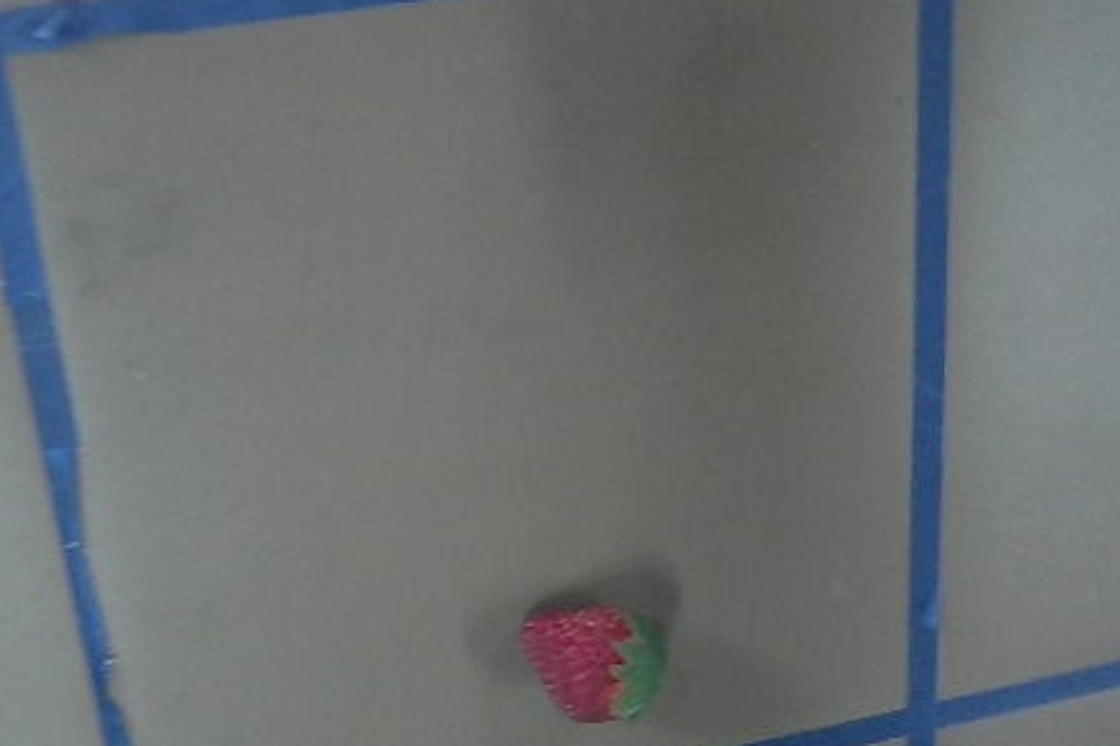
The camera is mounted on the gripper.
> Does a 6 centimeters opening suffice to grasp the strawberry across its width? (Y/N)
Y
